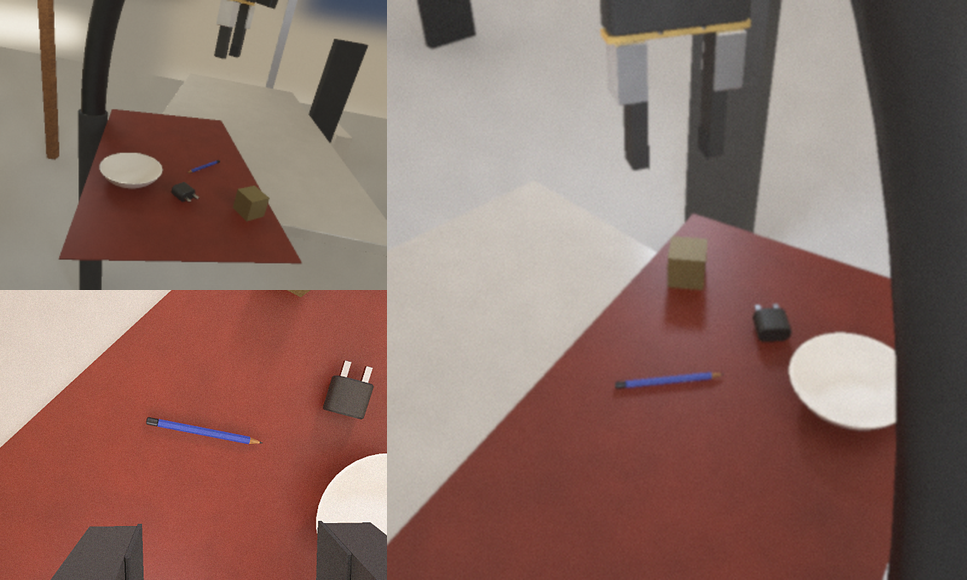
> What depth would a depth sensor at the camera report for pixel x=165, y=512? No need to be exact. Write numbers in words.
forty centimetres
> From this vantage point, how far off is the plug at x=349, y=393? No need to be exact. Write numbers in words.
thirty-six centimetres
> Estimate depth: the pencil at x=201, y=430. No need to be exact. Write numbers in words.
thirty-eight centimetres
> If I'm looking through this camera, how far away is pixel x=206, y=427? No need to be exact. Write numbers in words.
thirty-nine centimetres
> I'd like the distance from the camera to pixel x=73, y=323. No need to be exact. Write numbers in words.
thirty-seven centimetres
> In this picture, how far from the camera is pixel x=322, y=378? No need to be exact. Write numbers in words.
thirty-eight centimetres
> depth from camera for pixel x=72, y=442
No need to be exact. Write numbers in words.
thirty-nine centimetres
